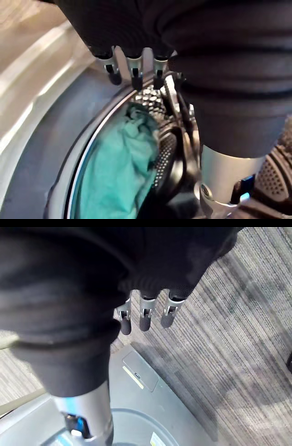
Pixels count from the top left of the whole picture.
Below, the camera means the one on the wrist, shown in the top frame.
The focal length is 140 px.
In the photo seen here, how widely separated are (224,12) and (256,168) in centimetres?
7.4

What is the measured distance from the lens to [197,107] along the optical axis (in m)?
0.065

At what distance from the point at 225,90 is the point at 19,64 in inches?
7.60

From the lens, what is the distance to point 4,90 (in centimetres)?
13.2

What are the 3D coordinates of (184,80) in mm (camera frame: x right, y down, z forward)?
(17, -16, 67)

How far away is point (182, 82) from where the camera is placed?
6.9 centimetres

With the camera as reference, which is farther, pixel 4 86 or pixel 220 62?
pixel 4 86

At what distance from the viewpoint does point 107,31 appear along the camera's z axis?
0.080 m

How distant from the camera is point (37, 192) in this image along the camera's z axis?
0.373 ft

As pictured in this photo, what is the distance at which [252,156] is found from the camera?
0.210 feet

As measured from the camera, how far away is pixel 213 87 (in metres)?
0.056

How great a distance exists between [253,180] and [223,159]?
28 mm

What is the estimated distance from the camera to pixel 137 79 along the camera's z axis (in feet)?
0.549

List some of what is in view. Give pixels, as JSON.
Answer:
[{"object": "teal cloth", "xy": [116, 175]}]

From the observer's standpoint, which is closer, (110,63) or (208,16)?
(208,16)

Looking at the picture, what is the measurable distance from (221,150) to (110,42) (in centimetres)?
9.2

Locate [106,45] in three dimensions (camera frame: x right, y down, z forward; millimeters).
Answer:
(-30, -47, 95)

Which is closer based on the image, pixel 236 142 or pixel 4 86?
pixel 236 142
